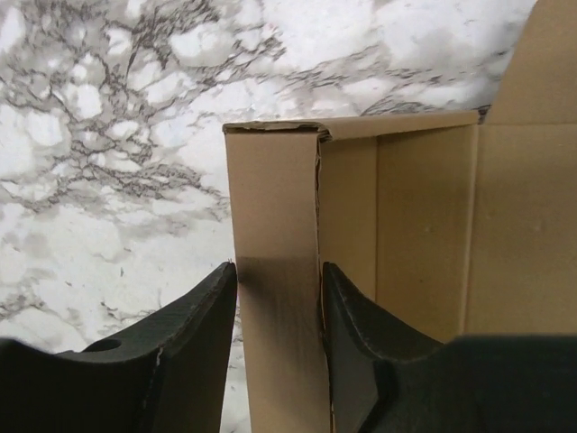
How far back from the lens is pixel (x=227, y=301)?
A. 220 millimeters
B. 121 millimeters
B.
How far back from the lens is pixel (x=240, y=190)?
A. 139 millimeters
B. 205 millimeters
A.
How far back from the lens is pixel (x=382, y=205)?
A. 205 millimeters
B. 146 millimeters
A.
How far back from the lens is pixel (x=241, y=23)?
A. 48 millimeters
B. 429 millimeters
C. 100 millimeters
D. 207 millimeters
D.
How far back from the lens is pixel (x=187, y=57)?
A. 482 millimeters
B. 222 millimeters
B.
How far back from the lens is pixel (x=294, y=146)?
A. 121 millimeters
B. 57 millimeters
A.
